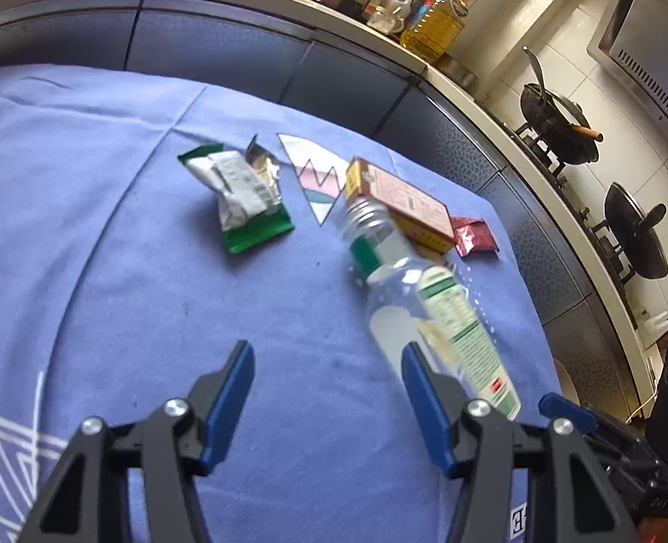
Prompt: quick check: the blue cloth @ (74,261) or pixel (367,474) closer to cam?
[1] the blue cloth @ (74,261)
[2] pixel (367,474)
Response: [1] the blue cloth @ (74,261)

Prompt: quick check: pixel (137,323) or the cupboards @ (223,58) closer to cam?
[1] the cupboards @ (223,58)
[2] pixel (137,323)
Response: [2] pixel (137,323)

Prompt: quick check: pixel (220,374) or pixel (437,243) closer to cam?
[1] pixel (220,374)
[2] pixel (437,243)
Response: [1] pixel (220,374)

